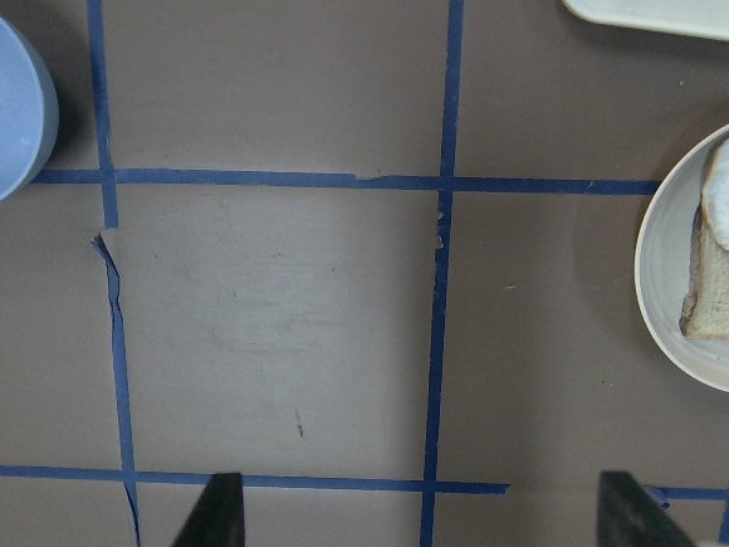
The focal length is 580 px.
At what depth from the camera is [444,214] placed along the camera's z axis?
413mm

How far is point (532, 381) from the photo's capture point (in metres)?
0.438

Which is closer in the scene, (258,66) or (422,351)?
(258,66)

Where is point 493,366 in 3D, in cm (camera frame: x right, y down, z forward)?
(9.7, 7.0, 43.6)

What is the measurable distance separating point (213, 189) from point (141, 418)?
0.618ft

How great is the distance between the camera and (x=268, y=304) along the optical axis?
431 mm

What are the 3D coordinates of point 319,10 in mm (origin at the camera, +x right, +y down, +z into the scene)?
(-29, -174, 387)

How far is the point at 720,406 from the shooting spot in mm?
438

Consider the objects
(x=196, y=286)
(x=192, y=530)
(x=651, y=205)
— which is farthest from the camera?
(x=196, y=286)

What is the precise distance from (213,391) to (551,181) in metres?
0.293

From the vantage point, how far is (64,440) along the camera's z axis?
0.459 meters

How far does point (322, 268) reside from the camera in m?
0.424

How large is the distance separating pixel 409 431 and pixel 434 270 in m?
0.128

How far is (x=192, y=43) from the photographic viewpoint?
39.4 centimetres

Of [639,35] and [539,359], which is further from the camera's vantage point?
[539,359]

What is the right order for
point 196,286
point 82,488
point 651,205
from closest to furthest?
point 651,205
point 196,286
point 82,488

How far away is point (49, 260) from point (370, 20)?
285mm

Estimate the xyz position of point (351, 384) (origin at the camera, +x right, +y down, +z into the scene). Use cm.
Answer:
(-1.0, 8.4, 44.3)

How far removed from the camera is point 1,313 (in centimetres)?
43.8

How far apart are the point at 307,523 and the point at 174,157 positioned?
0.302m

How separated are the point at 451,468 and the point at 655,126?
11.44 inches

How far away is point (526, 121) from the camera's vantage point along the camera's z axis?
15.66 inches

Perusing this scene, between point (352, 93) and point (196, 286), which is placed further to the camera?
point (196, 286)
